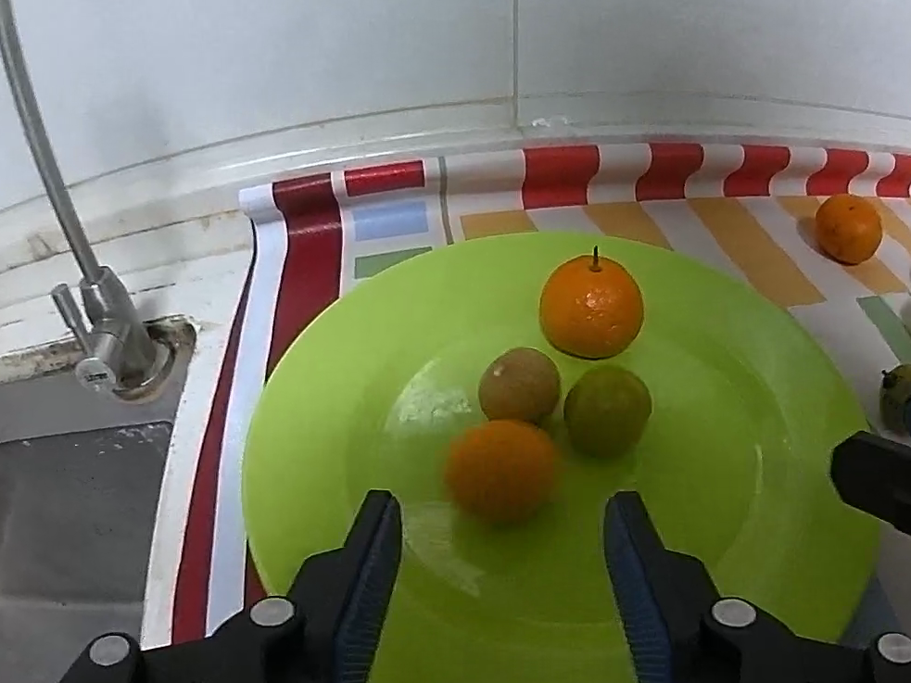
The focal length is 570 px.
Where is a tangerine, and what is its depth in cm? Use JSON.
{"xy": [591, 304], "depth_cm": 20.8}
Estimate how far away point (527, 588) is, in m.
0.16
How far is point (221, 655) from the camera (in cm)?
6.5
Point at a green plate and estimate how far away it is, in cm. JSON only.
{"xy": [767, 474], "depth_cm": 18.1}
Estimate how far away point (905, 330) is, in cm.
24.7
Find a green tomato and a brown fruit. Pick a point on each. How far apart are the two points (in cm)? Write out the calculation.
Green tomato: pixel (607, 409), depth ≈ 18.2 cm
Brown fruit: pixel (519, 385), depth ≈ 18.7 cm
Difference in the image plane ≈ 2.9 cm
Depth difference = 18.7 − 18.2 = 0.5 cm
Distance = √(difference in the image plane² + depth difference²) = √(2.9² + 0.5²) = 2.9 cm
